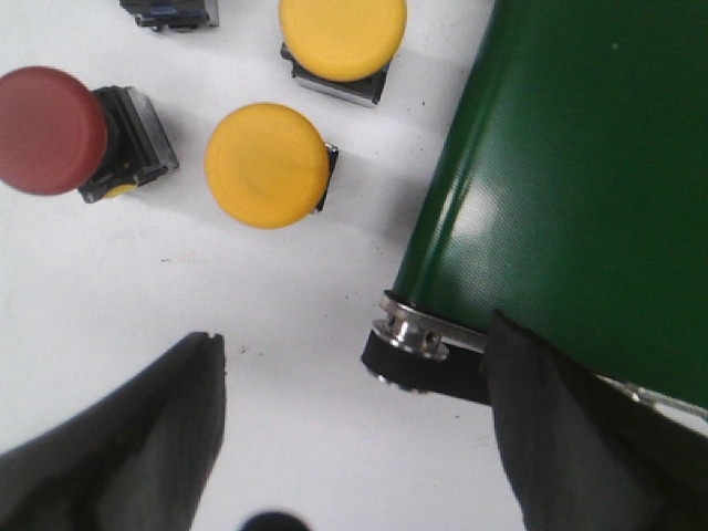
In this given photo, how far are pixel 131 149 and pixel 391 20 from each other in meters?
0.106

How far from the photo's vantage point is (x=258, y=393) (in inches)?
9.88

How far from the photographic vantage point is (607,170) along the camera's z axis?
17.2cm

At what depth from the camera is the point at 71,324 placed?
0.246 meters

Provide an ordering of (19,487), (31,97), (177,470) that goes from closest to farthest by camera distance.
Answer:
(19,487)
(177,470)
(31,97)

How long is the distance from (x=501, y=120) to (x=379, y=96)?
6.5 centimetres

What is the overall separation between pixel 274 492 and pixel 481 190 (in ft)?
0.577

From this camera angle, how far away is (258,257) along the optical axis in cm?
24.4

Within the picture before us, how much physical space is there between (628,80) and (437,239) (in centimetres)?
7.7

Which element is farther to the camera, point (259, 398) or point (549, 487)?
point (259, 398)

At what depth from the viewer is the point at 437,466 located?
25.6 cm

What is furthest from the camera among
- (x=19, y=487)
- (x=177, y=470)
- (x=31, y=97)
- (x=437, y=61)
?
(x=437, y=61)

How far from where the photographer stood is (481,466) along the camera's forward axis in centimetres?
25.6

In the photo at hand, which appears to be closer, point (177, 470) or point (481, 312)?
point (177, 470)

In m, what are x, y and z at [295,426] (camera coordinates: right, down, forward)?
(-0.027, 0.086, 0.253)

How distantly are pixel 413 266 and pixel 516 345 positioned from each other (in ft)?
0.223

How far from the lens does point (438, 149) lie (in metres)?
0.238

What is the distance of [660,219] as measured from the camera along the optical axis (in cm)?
17.4

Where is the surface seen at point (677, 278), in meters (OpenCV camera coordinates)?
(0.103, 0.012, 0.175)

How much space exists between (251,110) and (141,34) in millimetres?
103

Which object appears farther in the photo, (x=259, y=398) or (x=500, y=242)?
(x=259, y=398)

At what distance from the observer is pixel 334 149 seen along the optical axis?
224mm

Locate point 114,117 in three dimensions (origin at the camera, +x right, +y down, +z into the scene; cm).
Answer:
(-8.8, -4.5, 20.0)
